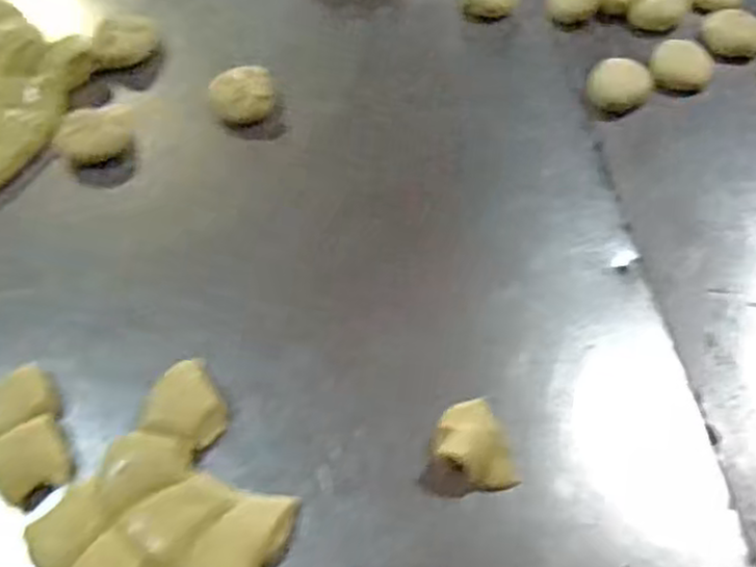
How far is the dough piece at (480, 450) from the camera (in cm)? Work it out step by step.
Edges: (458, 402), (489, 491)
True span: about 6.5 cm
Apparent span = sqrt((489 - 458)^2 + (491 - 402)^2) = 94 px
Focal length: about 740 px
Distance from the camera = focal length * true span / apparent span = 740 * 6.5 / 94 = 51.2 cm
